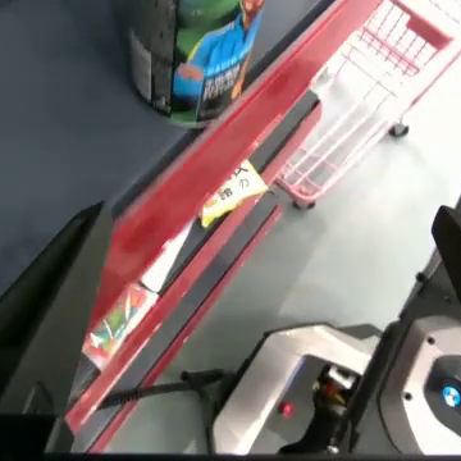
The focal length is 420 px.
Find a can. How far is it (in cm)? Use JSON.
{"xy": [191, 33], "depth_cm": 19.0}
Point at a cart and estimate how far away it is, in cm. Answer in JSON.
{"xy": [425, 49], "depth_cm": 72.5}
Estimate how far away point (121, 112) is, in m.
0.236
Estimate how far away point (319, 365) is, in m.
0.986
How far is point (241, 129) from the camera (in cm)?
26.7
